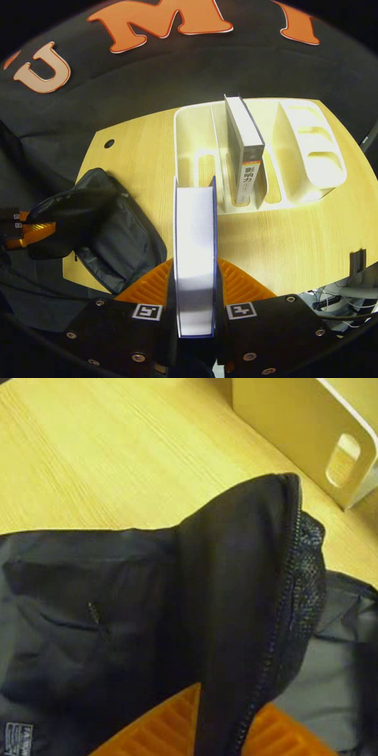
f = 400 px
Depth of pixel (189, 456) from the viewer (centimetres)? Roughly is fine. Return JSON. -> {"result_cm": 47}
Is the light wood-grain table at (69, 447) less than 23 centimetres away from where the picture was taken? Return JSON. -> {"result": false}
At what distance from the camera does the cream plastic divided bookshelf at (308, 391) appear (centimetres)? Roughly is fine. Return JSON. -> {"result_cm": 33}
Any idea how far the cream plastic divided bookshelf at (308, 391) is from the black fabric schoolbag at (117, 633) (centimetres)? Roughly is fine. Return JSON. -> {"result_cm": 31}
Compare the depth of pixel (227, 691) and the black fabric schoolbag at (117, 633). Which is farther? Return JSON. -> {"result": "black fabric schoolbag at (117, 633)"}
